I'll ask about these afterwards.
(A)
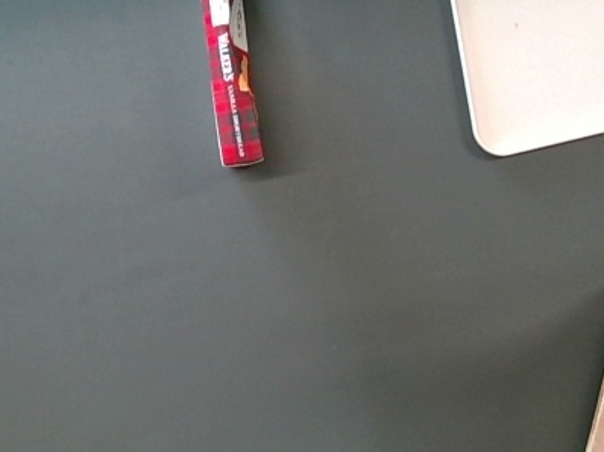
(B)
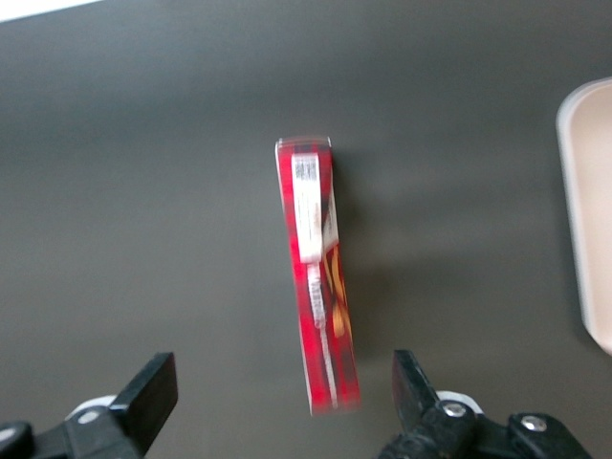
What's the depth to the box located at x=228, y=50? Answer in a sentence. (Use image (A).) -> Along the camera's viewing axis, the box located at x=228, y=50 is 56.8 cm out.
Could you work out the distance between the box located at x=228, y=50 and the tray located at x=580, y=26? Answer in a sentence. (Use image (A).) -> In the real scene, the box located at x=228, y=50 and the tray located at x=580, y=26 are separated by 39.5 cm, point to point.
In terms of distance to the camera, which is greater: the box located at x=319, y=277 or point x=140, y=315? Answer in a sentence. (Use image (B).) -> Between the box located at x=319, y=277 and point x=140, y=315, the greater distance from the camera belongs to point x=140, y=315.
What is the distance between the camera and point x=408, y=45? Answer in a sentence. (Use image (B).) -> From where the picture was taken, point x=408, y=45 is about 35.0 cm away.
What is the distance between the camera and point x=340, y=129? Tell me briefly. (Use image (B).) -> The z-distance from the camera to point x=340, y=129 is 36.4 cm.
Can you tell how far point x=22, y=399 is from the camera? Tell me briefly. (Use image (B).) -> From the lens, point x=22, y=399 is about 42.5 cm away.
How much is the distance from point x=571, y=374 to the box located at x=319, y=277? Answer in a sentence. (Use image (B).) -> The distance of point x=571, y=374 from the box located at x=319, y=277 is about 30.8 cm.
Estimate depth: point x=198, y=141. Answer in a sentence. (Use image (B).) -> The estimated depth of point x=198, y=141 from the camera is 37.3 cm.
